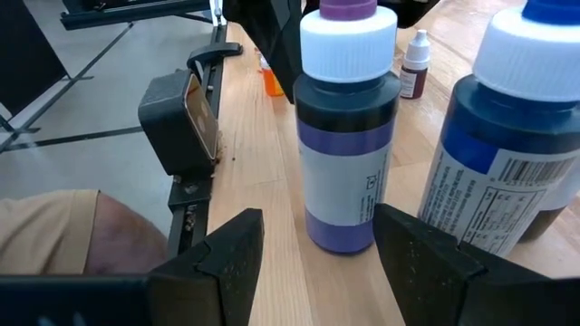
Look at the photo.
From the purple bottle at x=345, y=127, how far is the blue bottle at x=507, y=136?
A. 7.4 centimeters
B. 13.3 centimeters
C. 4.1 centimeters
C. 4.1 centimeters

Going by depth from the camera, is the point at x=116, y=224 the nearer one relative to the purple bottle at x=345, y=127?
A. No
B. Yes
A. No

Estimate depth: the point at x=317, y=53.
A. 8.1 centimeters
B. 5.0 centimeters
A. 8.1 centimeters

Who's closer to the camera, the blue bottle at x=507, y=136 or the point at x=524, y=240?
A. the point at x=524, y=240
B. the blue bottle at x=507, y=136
B. the blue bottle at x=507, y=136

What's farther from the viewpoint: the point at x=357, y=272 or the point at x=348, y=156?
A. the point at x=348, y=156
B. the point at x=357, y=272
B. the point at x=357, y=272

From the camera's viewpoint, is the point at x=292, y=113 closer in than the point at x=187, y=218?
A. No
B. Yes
A. No

